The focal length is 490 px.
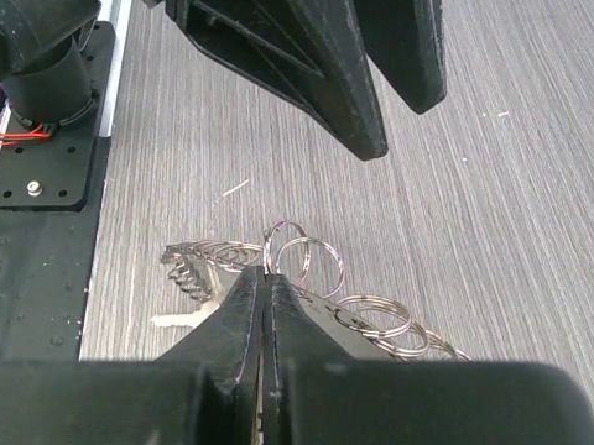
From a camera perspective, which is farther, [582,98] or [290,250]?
[582,98]

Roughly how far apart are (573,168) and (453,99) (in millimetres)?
112

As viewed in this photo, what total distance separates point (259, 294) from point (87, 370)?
8.7 cm

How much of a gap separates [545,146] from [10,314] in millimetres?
427

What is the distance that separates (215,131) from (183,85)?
0.059 meters

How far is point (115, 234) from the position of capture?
34.1cm

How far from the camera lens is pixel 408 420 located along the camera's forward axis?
0.106 feet

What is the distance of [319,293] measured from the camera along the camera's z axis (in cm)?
33.2

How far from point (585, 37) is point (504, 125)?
159 millimetres

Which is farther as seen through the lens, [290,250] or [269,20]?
[290,250]

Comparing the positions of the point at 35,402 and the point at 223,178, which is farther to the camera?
the point at 223,178

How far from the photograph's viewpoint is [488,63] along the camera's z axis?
0.458m

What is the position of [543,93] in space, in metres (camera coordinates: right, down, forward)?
(0.221, -0.116, 0.445)

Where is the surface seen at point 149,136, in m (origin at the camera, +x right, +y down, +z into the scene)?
(-0.120, -0.070, 0.387)

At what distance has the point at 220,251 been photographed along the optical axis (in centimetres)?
33.8

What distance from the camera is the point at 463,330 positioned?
0.328 meters

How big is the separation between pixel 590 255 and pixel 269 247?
0.776 feet

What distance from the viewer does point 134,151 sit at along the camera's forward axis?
0.378m

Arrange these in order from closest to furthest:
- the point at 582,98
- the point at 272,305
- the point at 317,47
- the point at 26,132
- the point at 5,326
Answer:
the point at 272,305 → the point at 317,47 → the point at 5,326 → the point at 26,132 → the point at 582,98

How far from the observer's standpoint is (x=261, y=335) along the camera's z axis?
96mm

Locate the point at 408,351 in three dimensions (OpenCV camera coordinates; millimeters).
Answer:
(71, 82, 310)

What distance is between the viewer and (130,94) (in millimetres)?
407

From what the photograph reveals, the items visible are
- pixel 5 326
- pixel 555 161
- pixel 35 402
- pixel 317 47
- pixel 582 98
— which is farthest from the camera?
pixel 582 98
